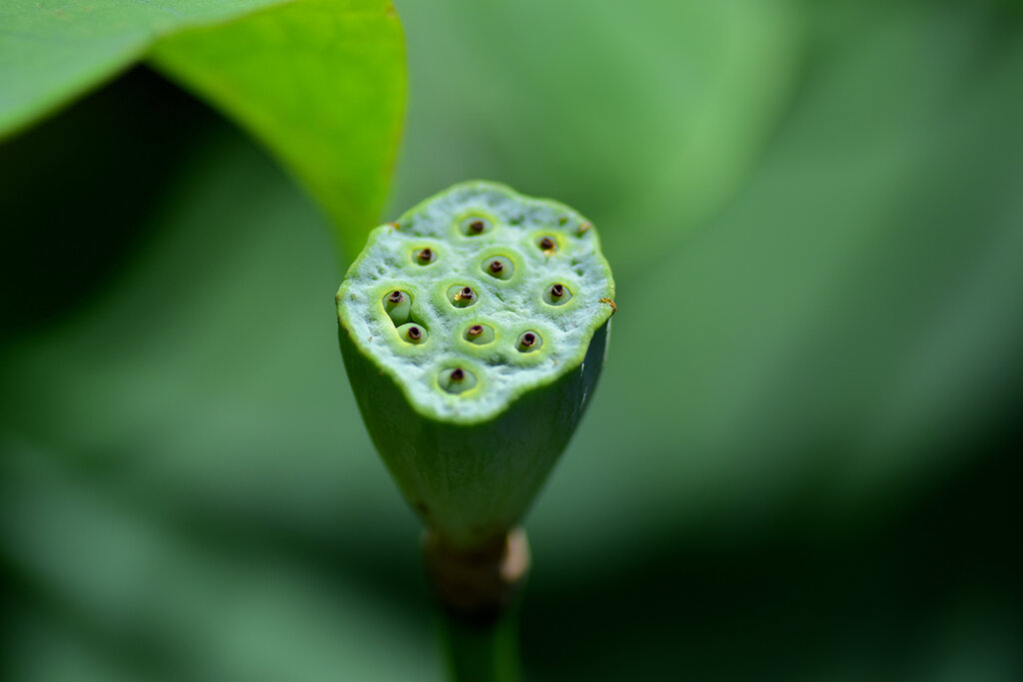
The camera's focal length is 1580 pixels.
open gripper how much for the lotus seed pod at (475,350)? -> For the lotus seed pod at (475,350), the width is 5.7 cm.
